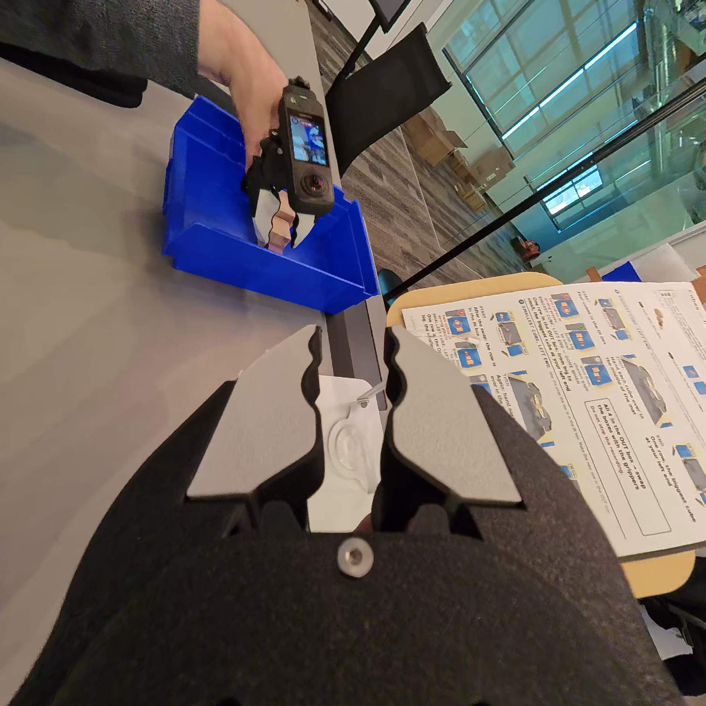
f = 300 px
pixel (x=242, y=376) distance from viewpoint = 0.094 m
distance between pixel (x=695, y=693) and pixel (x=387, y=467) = 4.451 m
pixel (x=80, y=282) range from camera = 0.300 m
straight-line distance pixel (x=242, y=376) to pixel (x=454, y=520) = 0.071 m
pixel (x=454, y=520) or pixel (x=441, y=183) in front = pixel (x=454, y=520)
